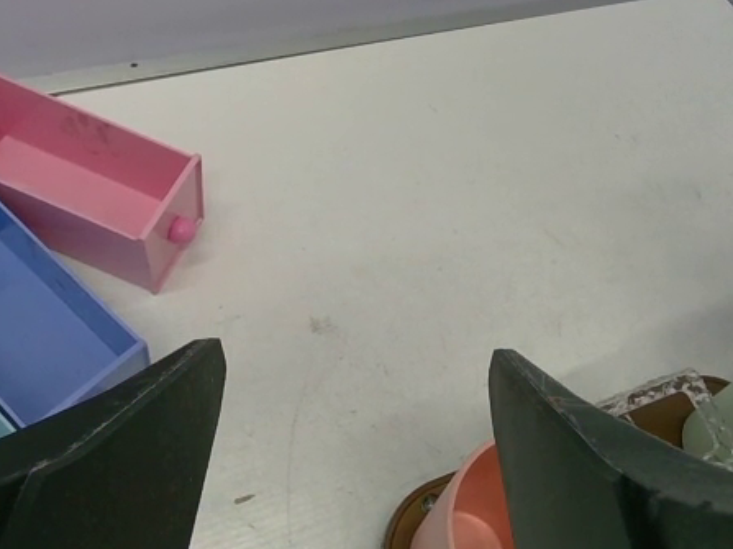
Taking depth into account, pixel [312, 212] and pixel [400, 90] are 163 mm apart.
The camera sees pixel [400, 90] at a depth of 595 mm.
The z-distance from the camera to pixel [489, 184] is 559 mm.
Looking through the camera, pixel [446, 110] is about 592 mm away.
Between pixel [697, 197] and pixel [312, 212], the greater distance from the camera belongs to pixel [697, 197].
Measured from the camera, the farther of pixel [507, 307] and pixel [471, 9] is pixel [471, 9].
